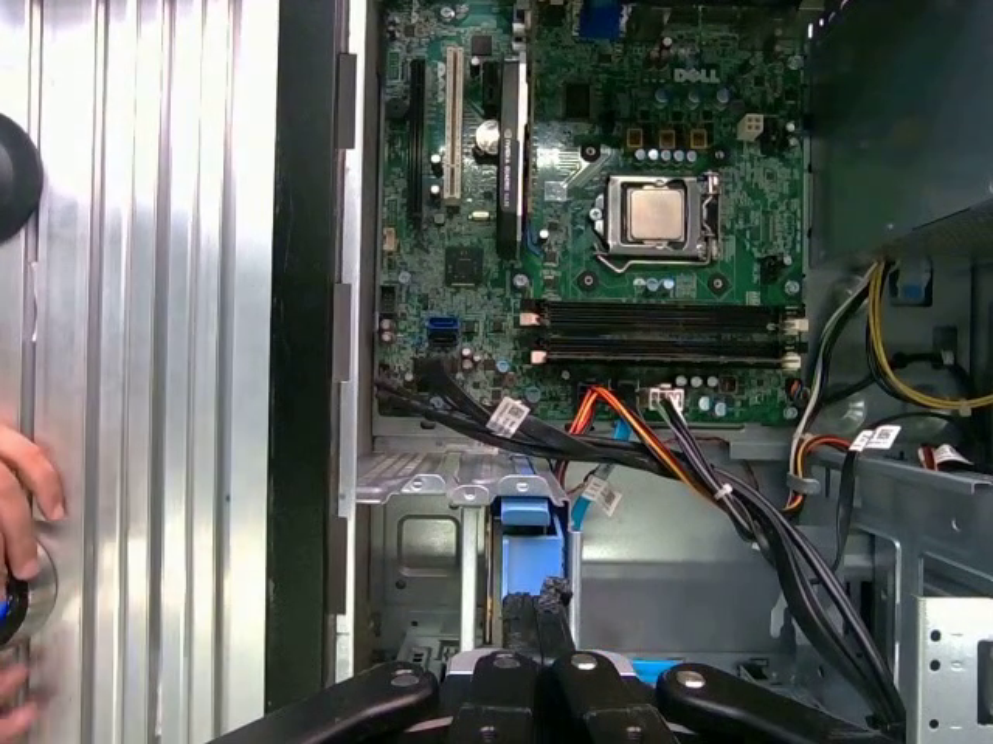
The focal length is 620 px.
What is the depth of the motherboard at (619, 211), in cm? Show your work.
Real size ≈ 24.5 cm
Opposite edges: (381, 205), (805, 216)
Apparent size = √((805 − 381)² + (216 − 205)²) = 424 px
Depth = focal length × real size ÷ apparent size = 620 × 24.5 ÷ 424 = 35.8 cm
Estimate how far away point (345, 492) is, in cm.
19.9
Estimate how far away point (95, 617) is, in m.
0.368
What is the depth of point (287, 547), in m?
0.192
